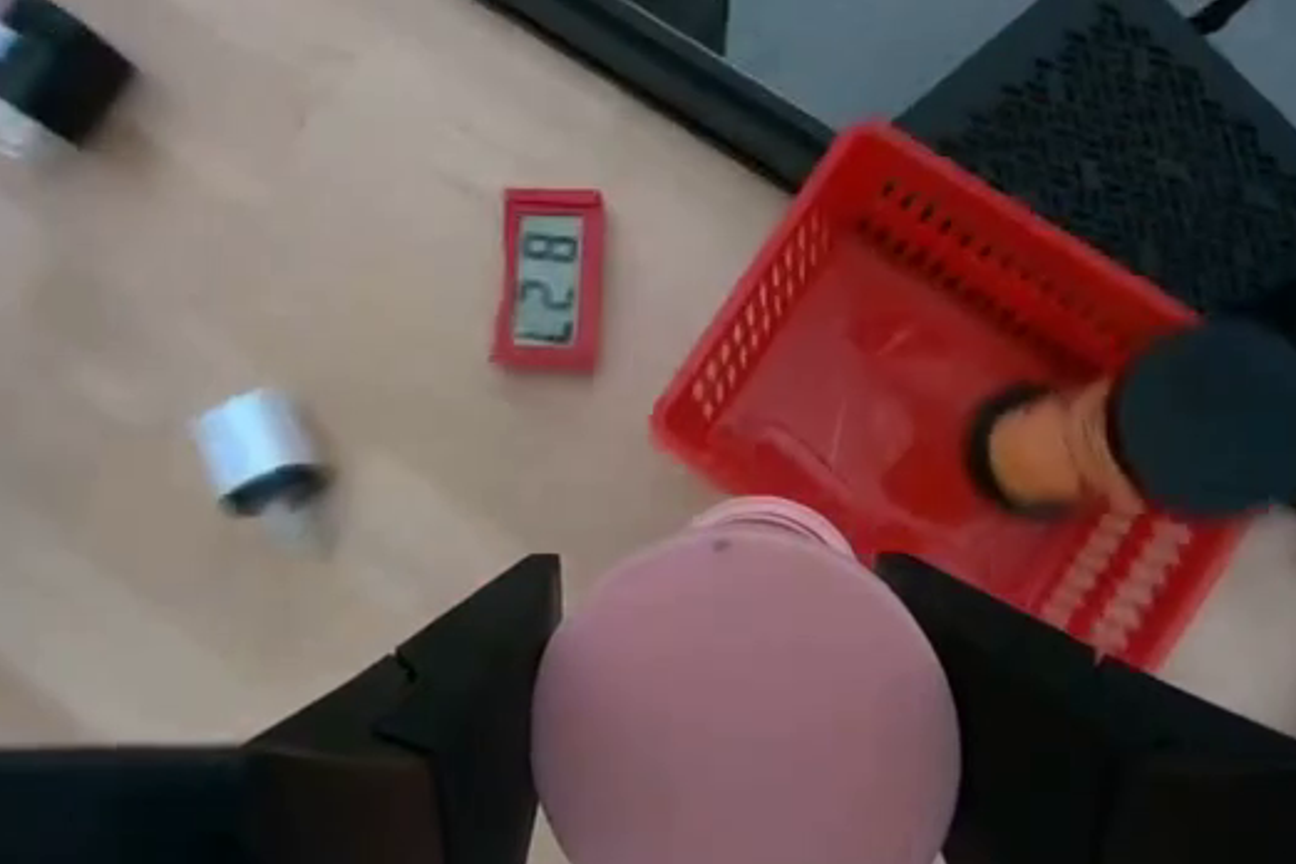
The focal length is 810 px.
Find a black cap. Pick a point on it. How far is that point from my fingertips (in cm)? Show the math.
Where the fingertips would meet: at (715, 588), depth: about 10.9 cm
Black cap: at (1220, 420), depth: about 16.8 cm
Ahead = object depth - fingertip depth = 16.8 - 10.9 = 5.9 cm
Right of the fingertips: about 11.2 cm
Down from the fingertips: about -2.5 cm
Total distance = sqrt(ahead^2 + right^2 + down^2) = sqrt(5.9^2 + 11.2^2 + (-2.5)^2) = 12.9 cm
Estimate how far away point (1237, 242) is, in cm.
53.7
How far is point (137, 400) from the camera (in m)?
0.29
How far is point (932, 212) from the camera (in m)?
0.24
